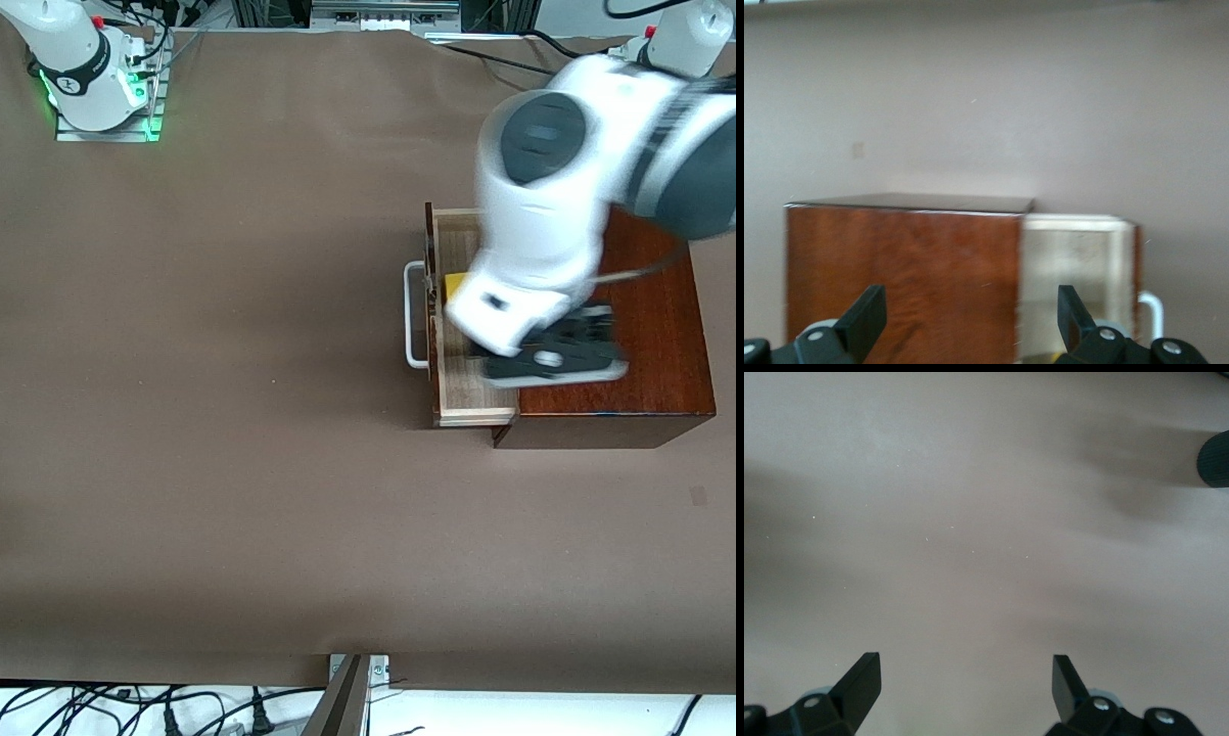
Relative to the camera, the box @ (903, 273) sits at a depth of 29cm.
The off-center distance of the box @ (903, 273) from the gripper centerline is 8cm left.
